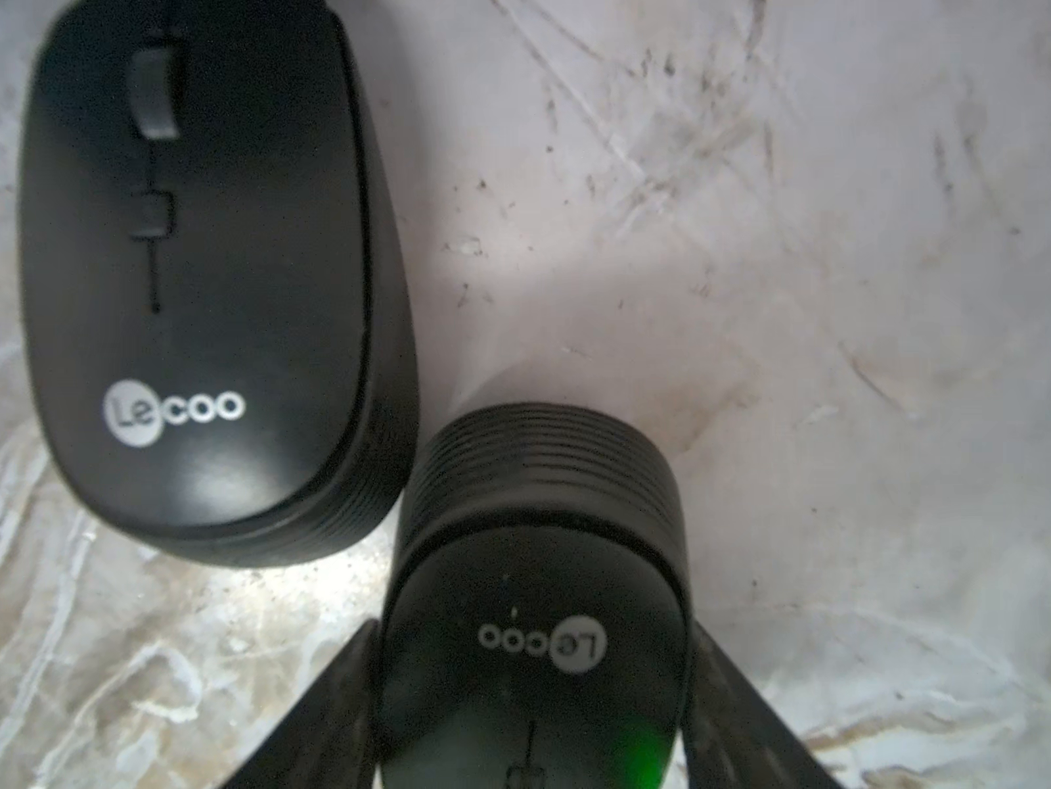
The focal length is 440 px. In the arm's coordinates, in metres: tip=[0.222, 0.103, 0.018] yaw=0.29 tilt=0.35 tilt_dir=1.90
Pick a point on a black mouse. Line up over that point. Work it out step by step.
Black mouse: pixel (223, 368)
Where the gripper would land: (533, 620)
Error right in the picture ≈ -0.046 m
Error up in the picture ≈ 0.056 m
Picture right, in the arm's axes = (cos(yaw), sin(yaw)) = (cos(0.29), sin(0.29)) = (0.958, 0.286)
Picture up, in the arm's axes = (-sin(yaw), cos(yaw)) = (-0.286, 0.958)
Move = error right × picture right + error up × picture up = -0.046 × (0.958, 0.286) + 0.056 × (-0.286, 0.958) = (-0.060, 0.040) m
New position = tip + move = (0.222, 0.103) + (-0.060, 0.040) = (0.162, 0.143) m
Distance to move = √((-0.060)² + 0.040²) = 0.072 m
Lined up to begin with (within 0.02 m)? 0.072 ≥ 0.02, so no
